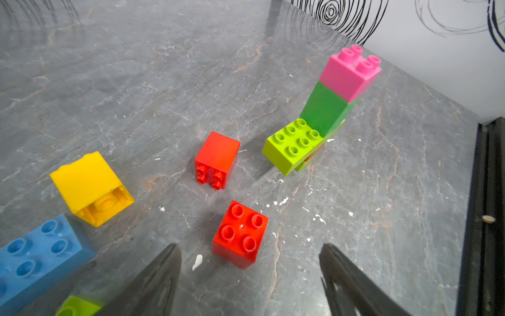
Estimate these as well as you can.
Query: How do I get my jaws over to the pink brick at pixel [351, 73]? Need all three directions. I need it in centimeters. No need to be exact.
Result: right: 7, up: 8, forward: 8
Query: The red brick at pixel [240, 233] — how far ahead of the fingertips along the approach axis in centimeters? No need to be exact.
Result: 3
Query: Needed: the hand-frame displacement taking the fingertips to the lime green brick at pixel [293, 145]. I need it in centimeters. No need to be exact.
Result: right: 4, up: 3, forward: 8
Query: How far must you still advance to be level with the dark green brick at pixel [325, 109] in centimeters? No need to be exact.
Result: 9
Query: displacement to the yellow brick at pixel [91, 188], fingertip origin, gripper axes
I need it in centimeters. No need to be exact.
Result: left: 12, up: 1, forward: 4
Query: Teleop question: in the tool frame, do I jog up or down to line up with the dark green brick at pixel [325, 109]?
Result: up
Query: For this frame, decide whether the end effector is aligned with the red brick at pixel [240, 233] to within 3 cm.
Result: yes
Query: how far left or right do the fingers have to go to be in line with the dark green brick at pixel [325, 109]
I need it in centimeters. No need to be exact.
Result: right: 7
